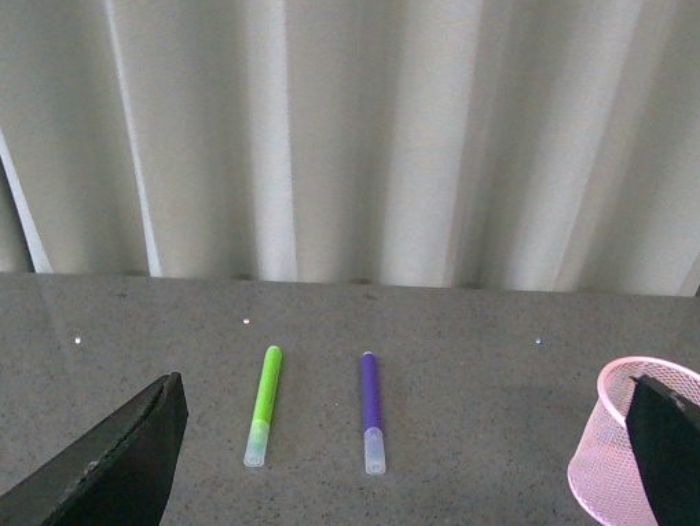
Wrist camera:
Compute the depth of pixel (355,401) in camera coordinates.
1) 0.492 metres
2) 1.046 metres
1)
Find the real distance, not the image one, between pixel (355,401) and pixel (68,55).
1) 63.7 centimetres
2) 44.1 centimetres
2)
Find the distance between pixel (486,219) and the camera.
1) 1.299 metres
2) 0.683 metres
2)
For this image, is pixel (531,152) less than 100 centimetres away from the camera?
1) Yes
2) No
1)
